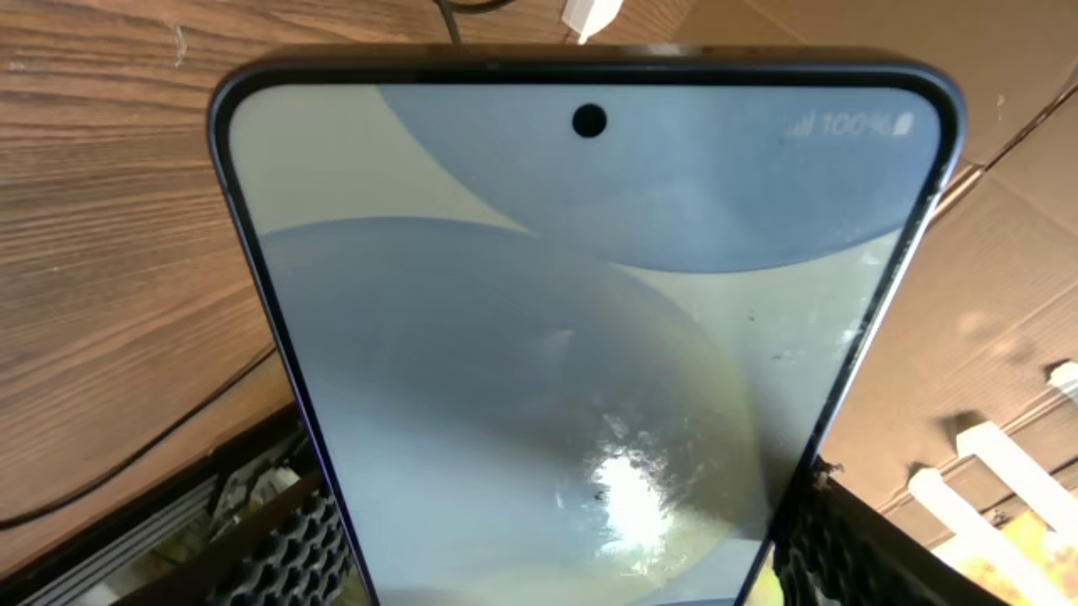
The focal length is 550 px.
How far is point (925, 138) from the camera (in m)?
0.057
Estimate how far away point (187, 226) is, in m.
0.265
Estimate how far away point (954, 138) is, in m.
0.057
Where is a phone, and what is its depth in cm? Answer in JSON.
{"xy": [578, 238], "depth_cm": 6.3}
